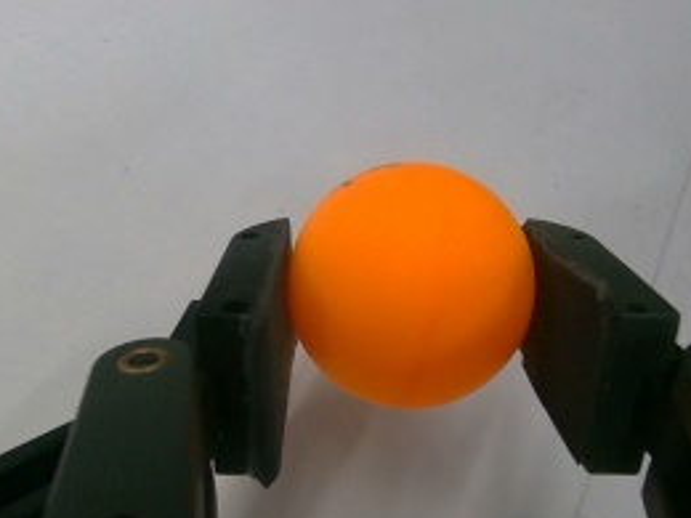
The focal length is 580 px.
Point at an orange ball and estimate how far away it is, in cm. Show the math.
Location: (410, 277)
Opposite edges: (324, 372), (497, 199)
Apparent span = √((497 − 324)² + (372 − 199)²) = 245 px
Actual span ≈ 4.0 cm
Depth = focal length × actual span ÷ apparent span = 580 × 4.0 ÷ 245 = 9.5 cm
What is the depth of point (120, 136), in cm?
15.2
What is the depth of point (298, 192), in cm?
15.4
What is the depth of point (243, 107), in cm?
16.4
